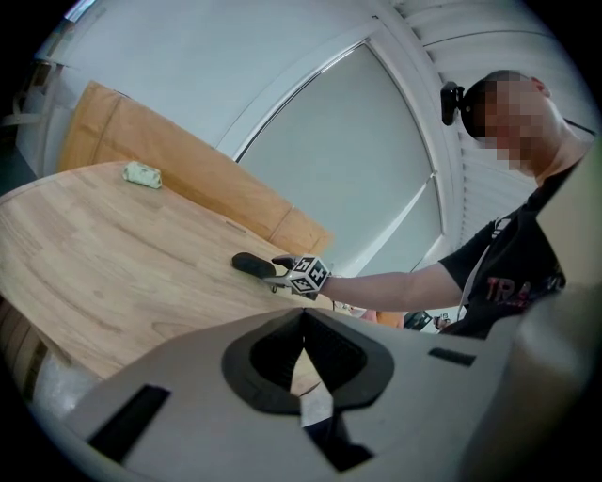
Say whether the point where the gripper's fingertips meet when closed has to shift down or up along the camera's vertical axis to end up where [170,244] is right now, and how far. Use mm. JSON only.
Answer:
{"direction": "up", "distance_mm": 39}

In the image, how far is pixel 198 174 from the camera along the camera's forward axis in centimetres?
55.3

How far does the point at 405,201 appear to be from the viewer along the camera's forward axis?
59.59 inches

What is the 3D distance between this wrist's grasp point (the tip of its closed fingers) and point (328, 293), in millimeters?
308

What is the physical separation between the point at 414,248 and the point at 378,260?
940 millimetres

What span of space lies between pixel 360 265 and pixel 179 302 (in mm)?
1835

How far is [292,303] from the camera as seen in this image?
0.49m

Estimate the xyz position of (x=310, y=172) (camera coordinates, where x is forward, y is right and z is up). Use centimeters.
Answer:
(96.5, 6.8, 47.8)

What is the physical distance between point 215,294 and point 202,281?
1.80 inches

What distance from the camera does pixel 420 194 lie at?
1545 mm

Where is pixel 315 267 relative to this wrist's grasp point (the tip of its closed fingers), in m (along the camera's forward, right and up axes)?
(0.255, 0.029, -0.023)

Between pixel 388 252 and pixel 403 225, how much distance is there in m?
0.44

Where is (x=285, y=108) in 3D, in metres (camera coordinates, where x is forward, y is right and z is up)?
(0.692, -0.099, 0.810)

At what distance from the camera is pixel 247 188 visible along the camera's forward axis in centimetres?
68.1

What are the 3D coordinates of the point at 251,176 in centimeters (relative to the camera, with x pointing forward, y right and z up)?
(66.2, -25.2, 31.7)

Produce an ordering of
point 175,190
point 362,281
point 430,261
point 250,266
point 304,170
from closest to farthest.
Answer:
point 362,281 < point 250,266 < point 175,190 < point 304,170 < point 430,261

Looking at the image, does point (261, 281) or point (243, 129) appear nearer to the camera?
point (261, 281)

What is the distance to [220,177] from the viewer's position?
1.982 feet

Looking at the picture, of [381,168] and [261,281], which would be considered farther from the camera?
[381,168]

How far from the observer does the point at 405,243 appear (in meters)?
1.90

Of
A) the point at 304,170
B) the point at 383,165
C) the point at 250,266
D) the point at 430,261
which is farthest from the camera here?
the point at 430,261

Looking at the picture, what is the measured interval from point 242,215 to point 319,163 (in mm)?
656

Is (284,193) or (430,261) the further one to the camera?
(430,261)

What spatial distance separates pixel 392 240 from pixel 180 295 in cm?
213.1

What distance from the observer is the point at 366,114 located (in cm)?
86.7

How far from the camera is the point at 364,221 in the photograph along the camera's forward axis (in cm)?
140.3

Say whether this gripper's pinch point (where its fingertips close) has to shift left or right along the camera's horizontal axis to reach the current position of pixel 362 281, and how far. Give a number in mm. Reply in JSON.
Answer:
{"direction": "right", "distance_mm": 160}
